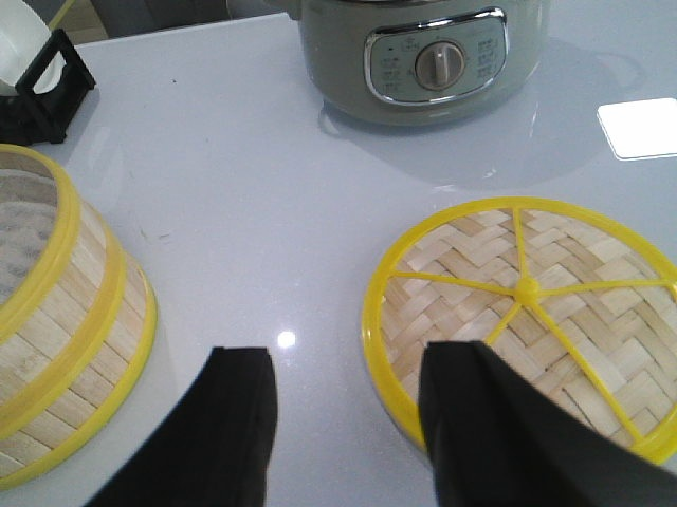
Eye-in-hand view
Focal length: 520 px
true distance the point at x=69, y=62 to the flat woven lid seen at x=530, y=312:
61 cm
estimated depth of the flat woven lid seen at x=530, y=312:
33 cm
viewer distance to the point at x=673, y=48:
54 cm
straight-line distance the point at x=632, y=355 to the point at x=140, y=402:
33 cm
Euclidean distance the point at x=673, y=48 to the point at x=198, y=213:
51 cm
camera depth of the point at x=151, y=446:
8 cm
real distance the point at x=340, y=277 to the point at x=151, y=446:
35 cm
